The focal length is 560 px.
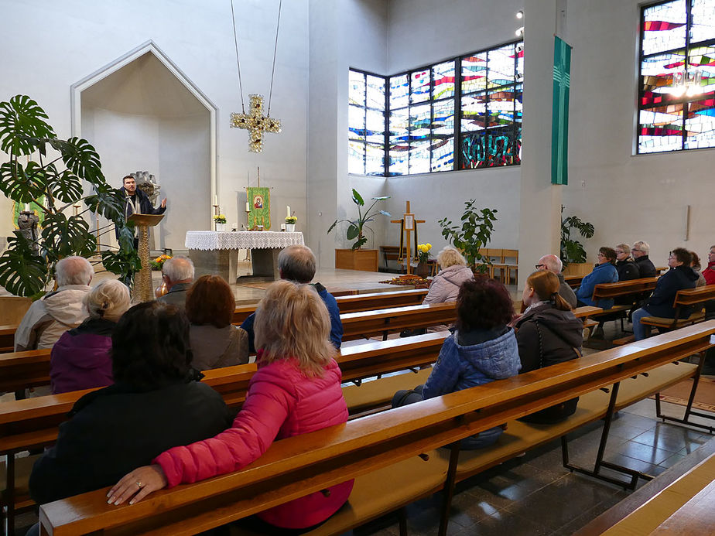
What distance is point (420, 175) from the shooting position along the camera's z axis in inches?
521

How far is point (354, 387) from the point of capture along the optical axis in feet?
9.92

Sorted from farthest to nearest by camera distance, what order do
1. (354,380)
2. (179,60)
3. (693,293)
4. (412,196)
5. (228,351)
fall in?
(412,196)
(179,60)
(693,293)
(354,380)
(228,351)

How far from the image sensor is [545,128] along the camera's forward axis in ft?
26.5

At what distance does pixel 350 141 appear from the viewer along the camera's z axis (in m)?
13.3

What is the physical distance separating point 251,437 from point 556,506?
167 centimetres

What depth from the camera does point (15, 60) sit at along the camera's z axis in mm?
9477

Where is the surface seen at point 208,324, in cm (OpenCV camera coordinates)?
(-63, 24, 238)

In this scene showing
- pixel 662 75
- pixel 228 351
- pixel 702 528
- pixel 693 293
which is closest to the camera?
pixel 702 528

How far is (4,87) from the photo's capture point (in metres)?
9.38

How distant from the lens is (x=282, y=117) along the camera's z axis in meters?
12.8

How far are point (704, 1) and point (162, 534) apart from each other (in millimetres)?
10906

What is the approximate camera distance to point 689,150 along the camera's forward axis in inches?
355

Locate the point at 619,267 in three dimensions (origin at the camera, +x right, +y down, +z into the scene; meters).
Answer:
(3.03, -0.01, 6.48)

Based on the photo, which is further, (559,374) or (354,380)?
(354,380)

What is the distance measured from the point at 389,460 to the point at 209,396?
1.98 ft

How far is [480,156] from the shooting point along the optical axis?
1213 cm

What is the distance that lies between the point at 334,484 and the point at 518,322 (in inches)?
59.1

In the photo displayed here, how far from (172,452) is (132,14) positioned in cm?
1143

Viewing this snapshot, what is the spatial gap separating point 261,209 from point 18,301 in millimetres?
7609

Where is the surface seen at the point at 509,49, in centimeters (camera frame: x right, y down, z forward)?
(314, -451, 1159)

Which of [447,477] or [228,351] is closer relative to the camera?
[447,477]
